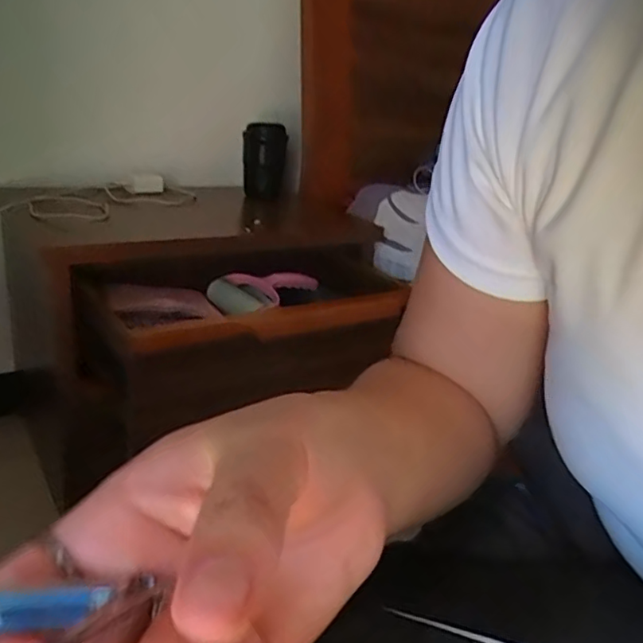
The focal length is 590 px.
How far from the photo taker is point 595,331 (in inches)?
9.13

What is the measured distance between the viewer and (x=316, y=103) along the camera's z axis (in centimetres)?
120.7

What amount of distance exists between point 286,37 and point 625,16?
3.731ft

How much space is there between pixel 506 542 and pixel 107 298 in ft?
2.257

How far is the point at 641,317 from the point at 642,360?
17 mm

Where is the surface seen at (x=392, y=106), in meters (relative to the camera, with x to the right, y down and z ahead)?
(0.163, -0.492, 1.345)

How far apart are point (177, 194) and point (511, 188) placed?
94.4 centimetres

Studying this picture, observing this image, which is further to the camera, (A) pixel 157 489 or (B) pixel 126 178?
(B) pixel 126 178

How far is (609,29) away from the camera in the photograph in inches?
8.41

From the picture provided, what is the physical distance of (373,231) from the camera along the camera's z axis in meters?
1.109

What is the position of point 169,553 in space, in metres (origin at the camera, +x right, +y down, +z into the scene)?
(-0.035, 0.054, 0.137)

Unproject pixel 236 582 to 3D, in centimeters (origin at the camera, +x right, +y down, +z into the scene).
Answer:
(-1.5, 4.5, 10.2)

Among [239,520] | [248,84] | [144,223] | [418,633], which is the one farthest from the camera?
[248,84]

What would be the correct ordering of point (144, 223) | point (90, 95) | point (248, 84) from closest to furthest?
point (90, 95) → point (144, 223) → point (248, 84)

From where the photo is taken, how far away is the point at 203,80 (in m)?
1.029

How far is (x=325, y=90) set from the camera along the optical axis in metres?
1.213

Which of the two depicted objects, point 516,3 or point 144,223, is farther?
point 144,223

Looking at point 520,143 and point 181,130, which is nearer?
point 520,143

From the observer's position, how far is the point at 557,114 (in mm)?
229

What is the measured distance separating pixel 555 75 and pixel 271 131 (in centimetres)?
96.1

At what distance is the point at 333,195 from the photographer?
4.255 feet

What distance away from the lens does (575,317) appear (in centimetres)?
23.9

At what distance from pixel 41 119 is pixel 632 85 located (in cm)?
71.0
